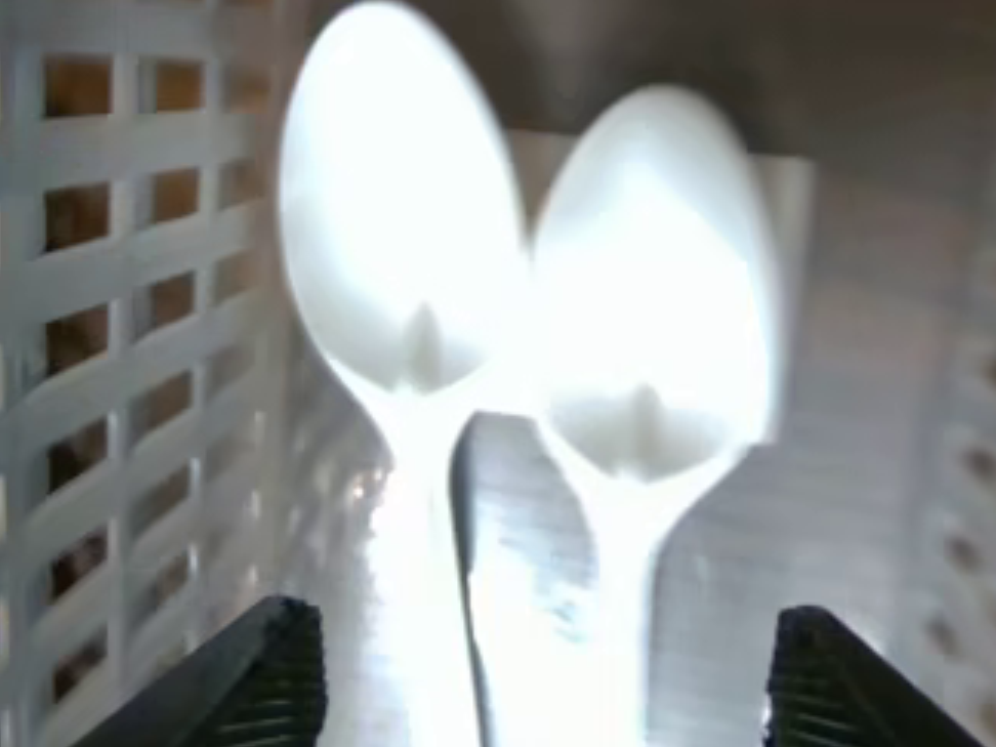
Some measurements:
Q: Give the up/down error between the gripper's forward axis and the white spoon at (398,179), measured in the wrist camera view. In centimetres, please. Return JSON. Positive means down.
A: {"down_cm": -3.1}
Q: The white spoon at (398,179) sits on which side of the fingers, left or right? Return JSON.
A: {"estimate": "left"}
